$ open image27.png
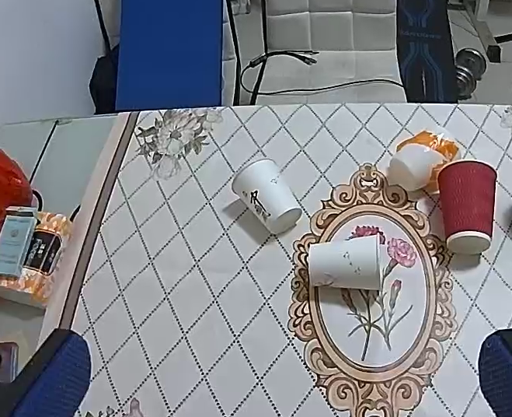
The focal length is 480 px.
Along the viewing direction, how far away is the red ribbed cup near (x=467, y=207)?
604 millimetres.

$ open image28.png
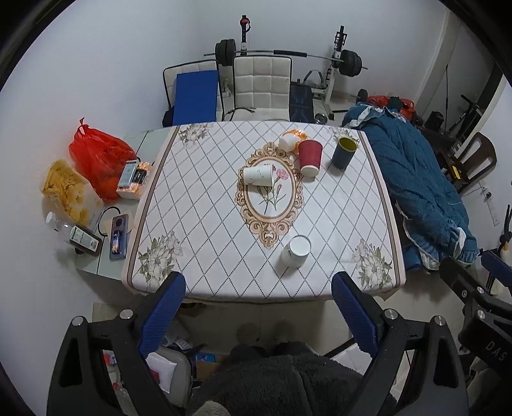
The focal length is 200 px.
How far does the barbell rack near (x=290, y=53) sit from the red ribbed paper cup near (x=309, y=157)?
1772 millimetres.

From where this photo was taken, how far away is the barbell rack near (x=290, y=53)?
1527 millimetres.

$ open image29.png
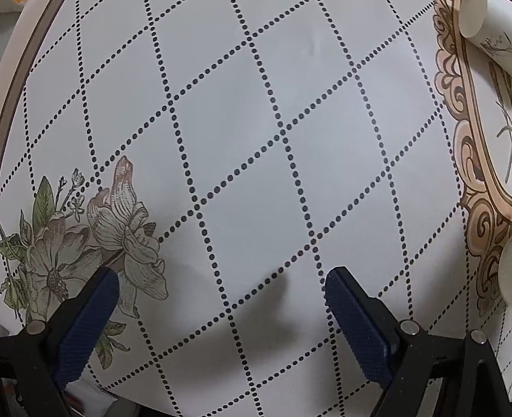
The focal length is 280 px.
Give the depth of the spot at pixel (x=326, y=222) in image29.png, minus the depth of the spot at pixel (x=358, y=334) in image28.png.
96 millimetres.

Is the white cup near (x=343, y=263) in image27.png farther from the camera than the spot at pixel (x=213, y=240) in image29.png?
Yes.

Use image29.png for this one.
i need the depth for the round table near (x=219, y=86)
163 millimetres.

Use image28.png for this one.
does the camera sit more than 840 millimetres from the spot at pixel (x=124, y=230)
No.

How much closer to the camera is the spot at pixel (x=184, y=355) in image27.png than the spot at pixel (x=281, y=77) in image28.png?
546 millimetres.

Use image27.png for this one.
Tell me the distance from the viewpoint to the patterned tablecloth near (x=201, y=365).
587 millimetres.

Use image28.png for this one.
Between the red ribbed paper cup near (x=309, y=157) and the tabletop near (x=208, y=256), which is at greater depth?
The red ribbed paper cup.

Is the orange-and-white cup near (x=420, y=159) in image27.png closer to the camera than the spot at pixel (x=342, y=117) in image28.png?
Yes.

